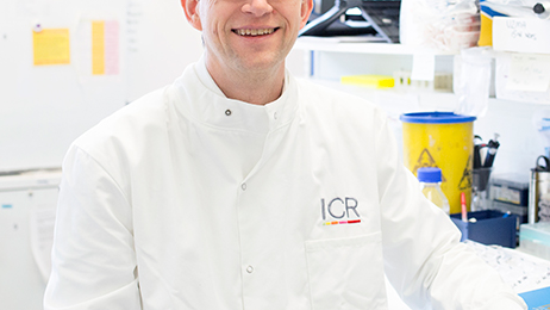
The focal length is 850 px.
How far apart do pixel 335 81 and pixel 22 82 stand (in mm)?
1207

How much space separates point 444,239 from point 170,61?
2556mm

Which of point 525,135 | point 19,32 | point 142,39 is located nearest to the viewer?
point 525,135

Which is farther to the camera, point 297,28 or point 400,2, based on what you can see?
point 400,2

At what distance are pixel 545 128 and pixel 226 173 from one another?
4.08 ft

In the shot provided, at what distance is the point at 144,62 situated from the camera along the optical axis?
3982 millimetres

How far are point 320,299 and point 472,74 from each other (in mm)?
1088

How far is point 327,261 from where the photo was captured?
1529 millimetres

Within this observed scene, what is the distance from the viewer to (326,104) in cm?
166

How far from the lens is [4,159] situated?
3.39 meters

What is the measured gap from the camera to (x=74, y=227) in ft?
4.62

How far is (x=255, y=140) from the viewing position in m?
1.52

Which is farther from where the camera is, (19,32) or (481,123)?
(19,32)

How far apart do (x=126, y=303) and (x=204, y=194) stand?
225 mm

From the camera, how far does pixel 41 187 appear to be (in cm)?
339

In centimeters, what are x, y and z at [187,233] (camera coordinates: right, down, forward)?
(-15, 13, 146)

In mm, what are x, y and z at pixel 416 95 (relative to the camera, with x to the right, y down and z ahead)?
(488, -204, 2910)

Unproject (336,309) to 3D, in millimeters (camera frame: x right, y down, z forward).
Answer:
(110, 276, 1519)

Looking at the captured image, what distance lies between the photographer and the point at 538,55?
2.07m

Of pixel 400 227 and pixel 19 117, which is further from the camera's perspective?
pixel 19 117

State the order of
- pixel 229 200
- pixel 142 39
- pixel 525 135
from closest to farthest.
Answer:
pixel 229 200 < pixel 525 135 < pixel 142 39

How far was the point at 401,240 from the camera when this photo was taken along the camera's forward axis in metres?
1.64

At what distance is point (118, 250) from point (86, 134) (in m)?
0.21
